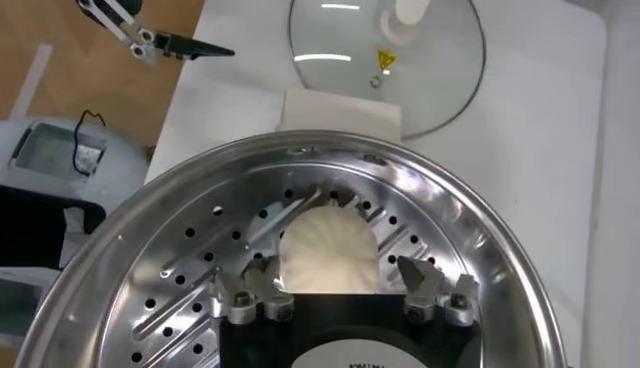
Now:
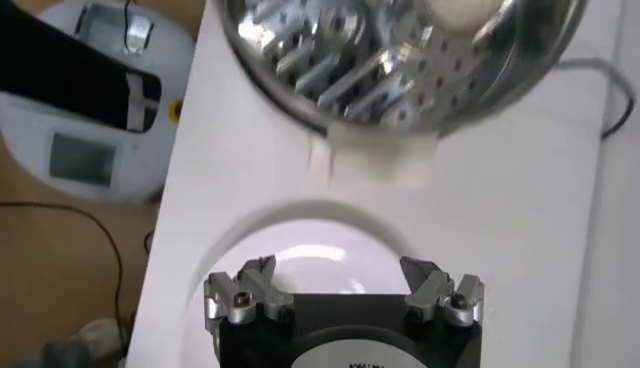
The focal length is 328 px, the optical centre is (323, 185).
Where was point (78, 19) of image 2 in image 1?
[19, 141]
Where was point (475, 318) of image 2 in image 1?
on the gripper
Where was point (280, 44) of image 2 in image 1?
out of view
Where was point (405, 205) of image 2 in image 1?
out of view
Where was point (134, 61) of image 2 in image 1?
[78, 189]
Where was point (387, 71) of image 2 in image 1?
out of view
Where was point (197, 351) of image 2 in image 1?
out of view
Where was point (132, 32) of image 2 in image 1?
[81, 153]
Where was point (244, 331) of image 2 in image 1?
on the gripper
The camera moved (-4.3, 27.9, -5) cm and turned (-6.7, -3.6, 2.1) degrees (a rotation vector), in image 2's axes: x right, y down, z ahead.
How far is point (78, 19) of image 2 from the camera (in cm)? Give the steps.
Same point in image 1: (19, 141)
Lens distortion: small
Without the rotation = (19, 141) rotated by (6.7, 3.6, -2.1) degrees = (48, 115)
Disparity in y = 115 - 19 = 96 px
Pixels from centre = 115 - 185 = -70 px
Depth = (focal length × move down - pixels from centre × move ahead) / disparity = (328 × 27.9 - (-70) × (-5)) / 96 = (9151.2 - 350) / 96 = 8801.2 / 96 = 91.7 cm
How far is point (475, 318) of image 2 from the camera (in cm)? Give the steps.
Same point in image 1: it moves with the camera, so can't triangulate
Depth ≈ 14.8 cm
